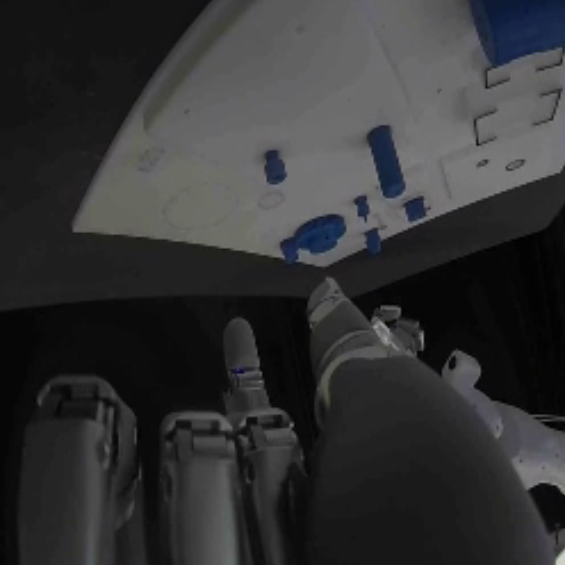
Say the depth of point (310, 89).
about 15.6 centimetres
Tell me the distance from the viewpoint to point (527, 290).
about 119.8 centimetres
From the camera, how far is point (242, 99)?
about 15.2 centimetres
